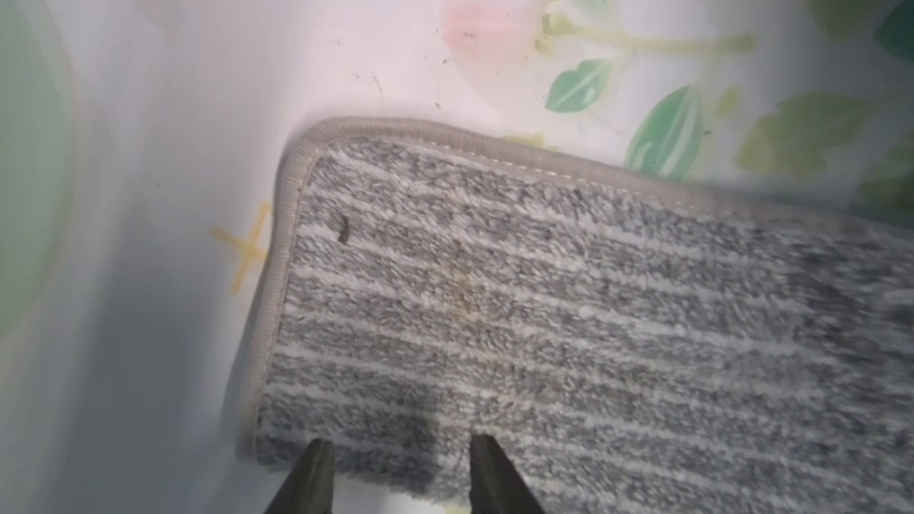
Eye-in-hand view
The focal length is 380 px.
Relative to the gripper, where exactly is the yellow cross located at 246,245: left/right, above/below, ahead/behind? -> 5.6 centimetres left, 2.0 centimetres up and 5.3 centimetres forward
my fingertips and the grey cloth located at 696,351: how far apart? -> ~9.5 centimetres
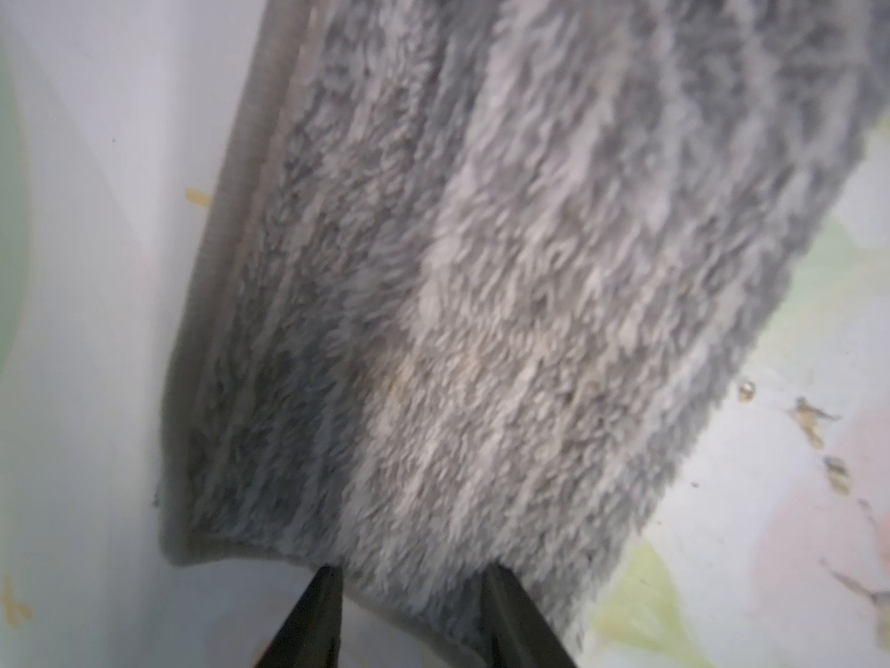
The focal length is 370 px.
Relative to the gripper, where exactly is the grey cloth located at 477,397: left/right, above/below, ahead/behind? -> 1.4 centimetres right, 4.0 centimetres up and 0.9 centimetres forward
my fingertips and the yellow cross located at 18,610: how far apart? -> ~17.3 centimetres
